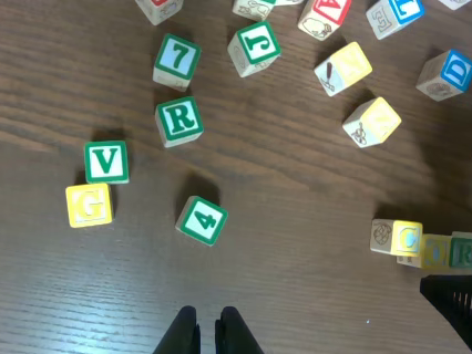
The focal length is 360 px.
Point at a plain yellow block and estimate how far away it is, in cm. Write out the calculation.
Location: (88, 197)
Endpoints: (67, 207), (110, 202)
Size in pixels = sqrt((110 - 67)^2 + (207 - 202)^2) = 43 px
Physical size: about 3.1 cm
Distance from the camera = focal length * physical size / size in pixels = 360 * 3.1 / 43 = 26.0 cm
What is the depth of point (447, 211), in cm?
35.6
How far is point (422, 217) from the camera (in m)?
0.351
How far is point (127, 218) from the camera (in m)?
0.299
